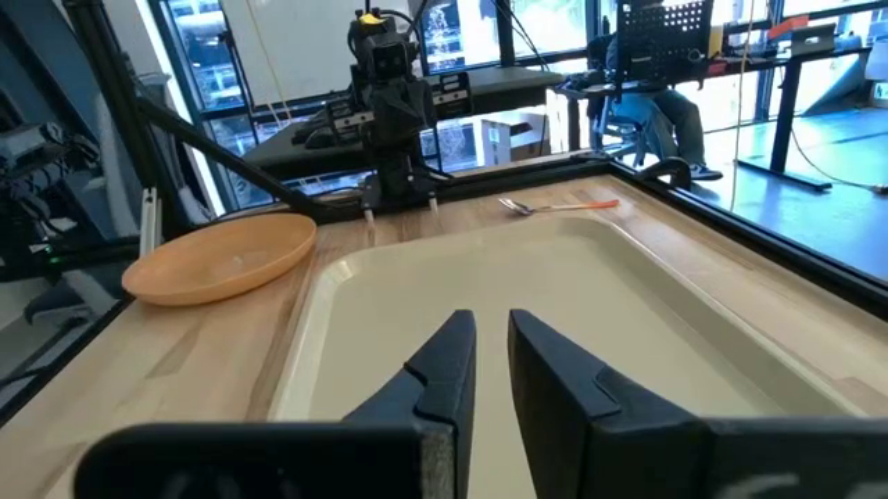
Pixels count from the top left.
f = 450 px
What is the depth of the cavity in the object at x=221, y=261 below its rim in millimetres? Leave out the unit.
34
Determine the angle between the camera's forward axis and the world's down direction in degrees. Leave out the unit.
65
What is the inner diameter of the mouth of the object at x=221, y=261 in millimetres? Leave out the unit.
217
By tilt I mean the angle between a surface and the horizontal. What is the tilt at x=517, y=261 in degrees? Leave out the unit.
1
